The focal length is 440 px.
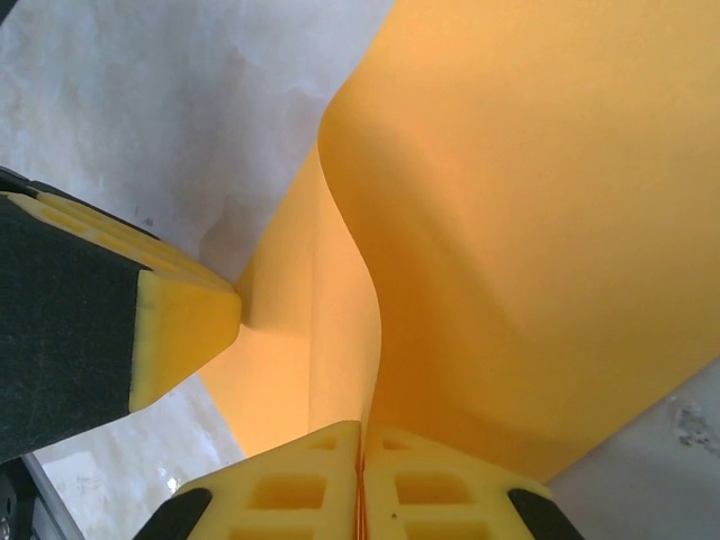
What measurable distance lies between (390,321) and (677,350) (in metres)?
0.06

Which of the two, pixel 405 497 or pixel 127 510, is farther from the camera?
pixel 127 510

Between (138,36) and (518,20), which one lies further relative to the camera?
(138,36)

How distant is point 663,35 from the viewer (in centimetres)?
7.4

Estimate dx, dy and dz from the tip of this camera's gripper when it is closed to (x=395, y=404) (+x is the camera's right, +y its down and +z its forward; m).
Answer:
(0.008, -0.004, 0.013)

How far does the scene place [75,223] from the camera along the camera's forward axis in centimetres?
10.3

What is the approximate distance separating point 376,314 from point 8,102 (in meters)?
0.28

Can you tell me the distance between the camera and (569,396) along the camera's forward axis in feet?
0.27

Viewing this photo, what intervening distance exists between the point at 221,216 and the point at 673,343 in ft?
0.41

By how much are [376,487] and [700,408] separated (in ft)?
0.18

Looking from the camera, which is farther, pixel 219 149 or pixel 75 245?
pixel 219 149

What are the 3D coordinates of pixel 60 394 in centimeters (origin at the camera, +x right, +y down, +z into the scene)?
(-6.3, 2.5, 9.1)

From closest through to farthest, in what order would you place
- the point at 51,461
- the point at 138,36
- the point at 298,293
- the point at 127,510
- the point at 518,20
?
the point at 518,20 < the point at 298,293 < the point at 138,36 < the point at 127,510 < the point at 51,461

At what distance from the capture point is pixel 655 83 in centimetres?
7.4

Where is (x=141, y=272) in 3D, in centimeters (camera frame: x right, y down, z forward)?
(-4.8, 0.0, 9.6)

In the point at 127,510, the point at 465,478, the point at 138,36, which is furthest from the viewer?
the point at 127,510

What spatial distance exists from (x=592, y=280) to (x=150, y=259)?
102 millimetres

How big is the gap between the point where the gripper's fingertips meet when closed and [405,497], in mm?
24

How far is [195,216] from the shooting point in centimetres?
15.3

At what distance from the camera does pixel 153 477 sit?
6.96 inches

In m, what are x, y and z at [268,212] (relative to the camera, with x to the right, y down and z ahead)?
(-0.027, -0.019, 0.131)

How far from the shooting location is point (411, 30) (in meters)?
0.10

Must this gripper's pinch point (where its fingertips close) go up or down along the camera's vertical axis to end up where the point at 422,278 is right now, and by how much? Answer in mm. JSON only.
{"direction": "up", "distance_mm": 34}

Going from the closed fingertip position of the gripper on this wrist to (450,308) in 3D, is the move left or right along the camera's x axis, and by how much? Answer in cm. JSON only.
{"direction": "right", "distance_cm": 1.9}

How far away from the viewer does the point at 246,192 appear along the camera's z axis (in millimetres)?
137

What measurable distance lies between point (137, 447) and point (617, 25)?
21.1 centimetres

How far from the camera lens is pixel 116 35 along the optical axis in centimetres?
18.1
